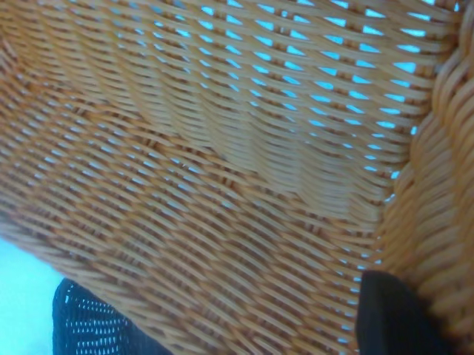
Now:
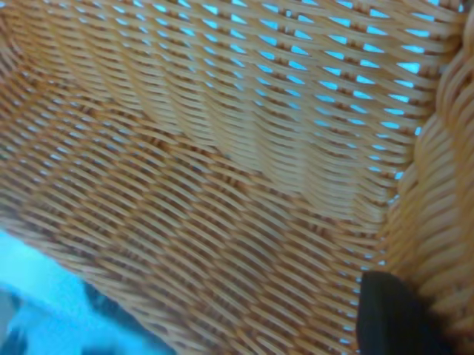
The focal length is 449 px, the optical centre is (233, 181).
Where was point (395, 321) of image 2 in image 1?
on the gripper
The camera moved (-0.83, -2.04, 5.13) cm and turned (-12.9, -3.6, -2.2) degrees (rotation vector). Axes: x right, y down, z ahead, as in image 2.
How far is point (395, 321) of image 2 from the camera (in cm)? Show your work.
In image 1: it moves with the camera, so can't triangulate
Estimated depth ~ 9.6 cm
